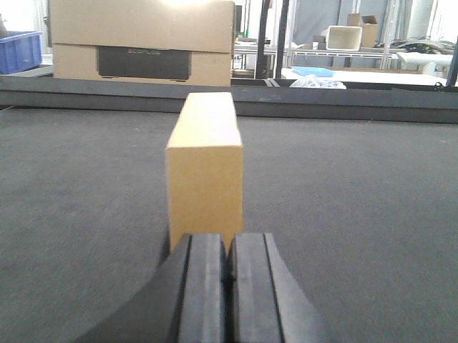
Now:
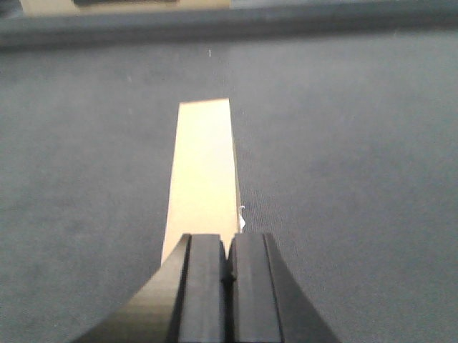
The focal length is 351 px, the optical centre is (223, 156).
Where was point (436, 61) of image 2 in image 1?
[405, 138]
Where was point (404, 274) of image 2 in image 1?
[388, 257]
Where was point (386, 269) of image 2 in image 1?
[370, 253]
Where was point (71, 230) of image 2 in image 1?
[65, 210]
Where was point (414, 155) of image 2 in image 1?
[391, 187]
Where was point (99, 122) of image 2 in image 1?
[105, 150]
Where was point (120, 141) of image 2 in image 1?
[122, 161]
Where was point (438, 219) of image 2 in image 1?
[417, 225]
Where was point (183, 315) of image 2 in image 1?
on the gripper
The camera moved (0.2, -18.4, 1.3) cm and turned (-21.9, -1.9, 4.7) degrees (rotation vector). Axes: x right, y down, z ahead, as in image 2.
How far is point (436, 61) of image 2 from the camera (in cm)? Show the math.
In image 1: (405, 138)
Lens distortion: small
With the camera's turn undone = (405, 138) rotated by (21.9, 1.9, -4.7) degrees = (433, -27)
Disparity in y = -27 - 61 = -88 px
Pixels from centre = -27 - 156 = -183 px
Depth = (focal length * move down - pixels from centre * move ahead) / disparity = (351 * (-18.4) - (-183) * 1.3) / (-88) = (-6458.4 - (-237.9)) / (-88) = -6220.5 / (-88) = 70.7 cm
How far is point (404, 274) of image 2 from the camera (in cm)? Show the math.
In image 1: (388, 257)
Lens distortion: small
With the camera's turn undone = (388, 257) rotated by (21.9, 1.9, -4.7) degrees = (400, 107)
Disparity in y = 107 - 274 = -167 px
Pixels from centre = 107 - 156 = -49 px
Depth = (focal length * move down - pixels from centre * move ahead) / disparity = (351 * (-18.4) - (-49) * 1.3) / (-167) = (-6458.4 - (-63.7)) / (-167) = -6394.7 / (-167) = 38.3 cm
